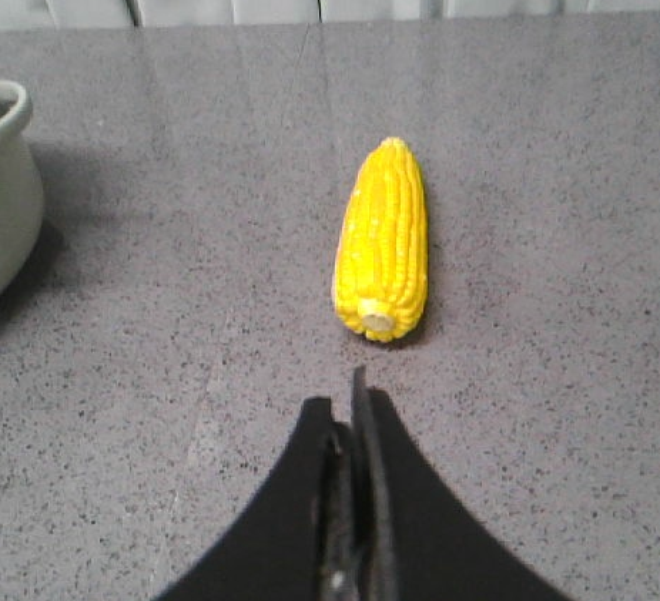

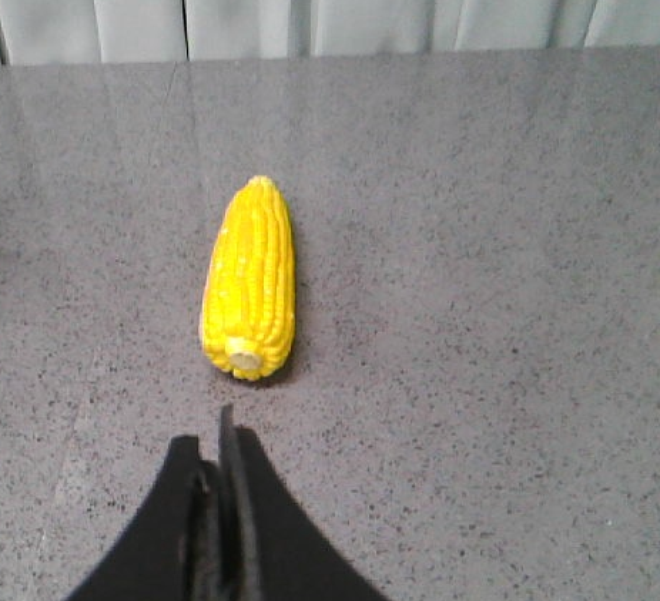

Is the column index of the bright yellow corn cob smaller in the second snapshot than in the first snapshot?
yes
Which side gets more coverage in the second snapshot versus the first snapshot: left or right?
right
